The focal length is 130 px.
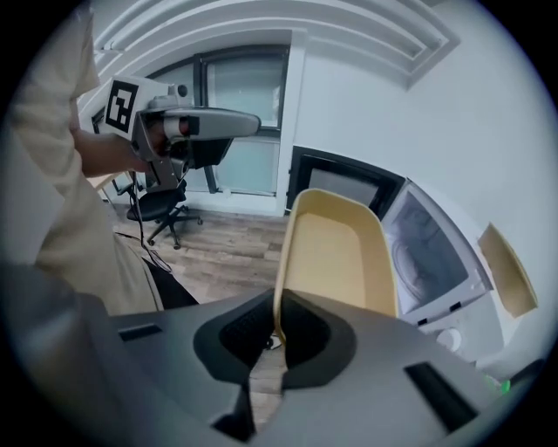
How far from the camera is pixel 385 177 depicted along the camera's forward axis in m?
0.31

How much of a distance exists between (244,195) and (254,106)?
3.512 feet

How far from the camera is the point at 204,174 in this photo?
5.089 feet

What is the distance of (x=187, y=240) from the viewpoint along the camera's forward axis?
47.54 inches

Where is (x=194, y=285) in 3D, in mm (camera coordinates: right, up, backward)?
(-712, -507, -915)

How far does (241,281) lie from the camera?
997 mm

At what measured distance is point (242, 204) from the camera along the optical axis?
5.248 feet

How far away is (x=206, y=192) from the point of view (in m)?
1.73

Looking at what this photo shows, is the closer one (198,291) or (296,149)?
(296,149)

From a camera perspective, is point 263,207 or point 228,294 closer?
point 228,294

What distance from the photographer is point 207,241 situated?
1.24 m

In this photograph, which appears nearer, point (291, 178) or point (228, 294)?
point (291, 178)

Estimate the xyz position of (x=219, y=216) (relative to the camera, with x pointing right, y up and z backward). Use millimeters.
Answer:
(-755, 93, -1516)

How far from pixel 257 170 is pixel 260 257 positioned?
105.2 cm

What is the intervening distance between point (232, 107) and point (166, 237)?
1.59 metres

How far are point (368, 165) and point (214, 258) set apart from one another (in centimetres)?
126.9

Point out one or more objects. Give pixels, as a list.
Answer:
- white microwave (428, 254)
- shallow yellow food container (337, 252)

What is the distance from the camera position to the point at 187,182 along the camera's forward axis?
1647 mm
